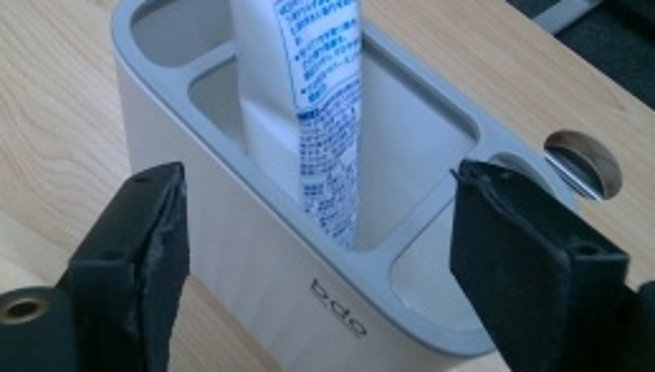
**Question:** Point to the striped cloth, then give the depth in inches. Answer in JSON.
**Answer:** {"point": null, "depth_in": null}

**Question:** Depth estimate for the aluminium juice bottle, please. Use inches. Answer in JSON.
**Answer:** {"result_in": null}

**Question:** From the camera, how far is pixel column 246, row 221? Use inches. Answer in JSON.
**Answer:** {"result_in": 6.4}

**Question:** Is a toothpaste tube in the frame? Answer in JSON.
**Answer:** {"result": true}

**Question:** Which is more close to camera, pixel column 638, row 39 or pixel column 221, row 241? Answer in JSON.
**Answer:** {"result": "pixel column 221, row 241"}

